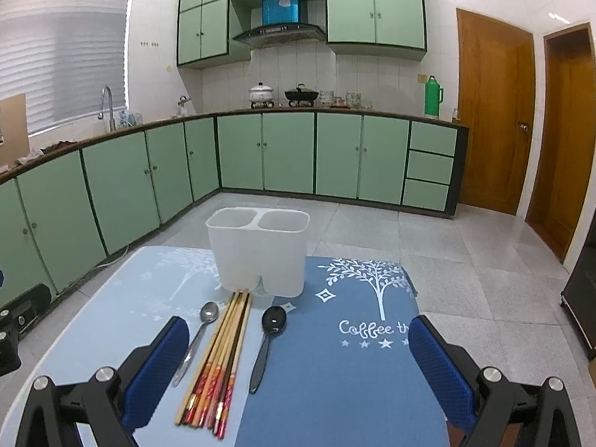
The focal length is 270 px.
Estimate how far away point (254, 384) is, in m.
0.278
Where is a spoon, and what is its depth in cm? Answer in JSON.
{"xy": [275, 314], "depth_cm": 37.0}
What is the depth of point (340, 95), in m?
1.965
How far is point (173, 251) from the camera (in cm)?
54.0
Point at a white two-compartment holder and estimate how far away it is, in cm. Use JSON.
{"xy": [253, 242], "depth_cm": 36.5}
